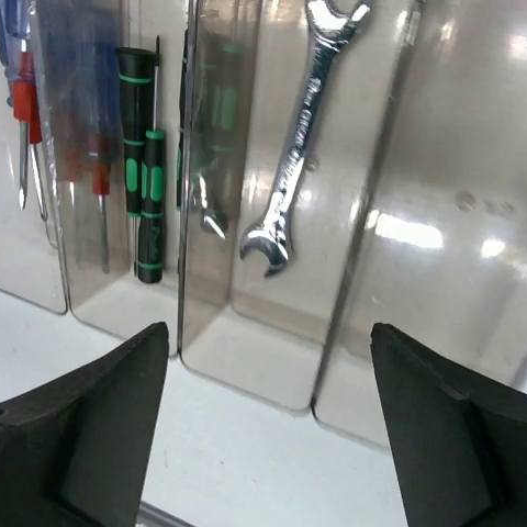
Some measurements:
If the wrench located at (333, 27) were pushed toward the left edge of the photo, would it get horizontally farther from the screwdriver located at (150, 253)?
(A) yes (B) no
(B) no
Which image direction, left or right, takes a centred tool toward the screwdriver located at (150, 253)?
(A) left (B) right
(A) left
